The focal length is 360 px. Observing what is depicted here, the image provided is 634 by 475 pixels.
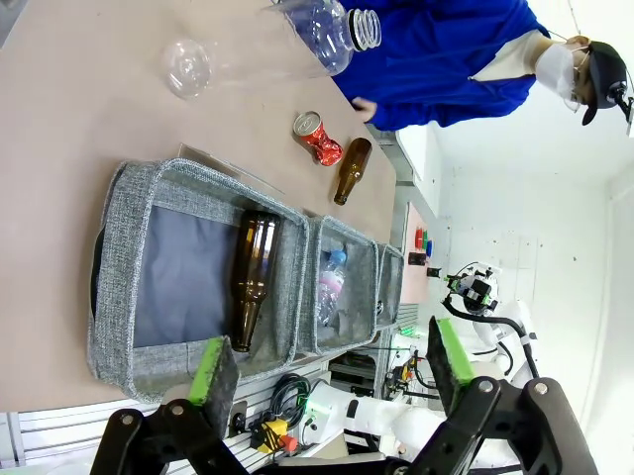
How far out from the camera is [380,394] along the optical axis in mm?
1992

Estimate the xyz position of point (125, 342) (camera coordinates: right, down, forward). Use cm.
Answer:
(-15.6, 8.2, 25.7)

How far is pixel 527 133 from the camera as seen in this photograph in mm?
2414

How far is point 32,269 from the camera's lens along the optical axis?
237 mm

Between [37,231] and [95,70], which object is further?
[95,70]

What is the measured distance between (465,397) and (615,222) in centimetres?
351.2

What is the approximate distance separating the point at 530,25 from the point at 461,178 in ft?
9.755

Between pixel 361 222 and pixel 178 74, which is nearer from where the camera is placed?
pixel 178 74

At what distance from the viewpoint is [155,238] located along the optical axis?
357mm

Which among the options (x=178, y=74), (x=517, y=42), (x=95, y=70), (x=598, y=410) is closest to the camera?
(x=95, y=70)

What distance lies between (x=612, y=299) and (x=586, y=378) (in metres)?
0.780

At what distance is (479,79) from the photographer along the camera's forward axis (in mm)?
728

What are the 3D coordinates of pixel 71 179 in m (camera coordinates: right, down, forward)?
(-0.221, -0.057, 0.267)

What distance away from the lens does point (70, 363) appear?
0.272 metres

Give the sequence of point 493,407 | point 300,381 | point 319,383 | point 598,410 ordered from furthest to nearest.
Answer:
point 598,410
point 319,383
point 300,381
point 493,407

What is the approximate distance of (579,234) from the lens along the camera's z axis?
273.4cm

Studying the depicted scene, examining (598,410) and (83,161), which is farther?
(598,410)

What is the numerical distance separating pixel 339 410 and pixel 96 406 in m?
0.800

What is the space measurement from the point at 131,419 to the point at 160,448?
1.3 centimetres

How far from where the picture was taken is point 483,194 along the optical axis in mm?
3280

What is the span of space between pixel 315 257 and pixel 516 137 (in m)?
2.709

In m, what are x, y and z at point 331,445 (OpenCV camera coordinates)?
(0.050, 0.719, 1.133)

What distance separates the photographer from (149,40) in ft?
1.039
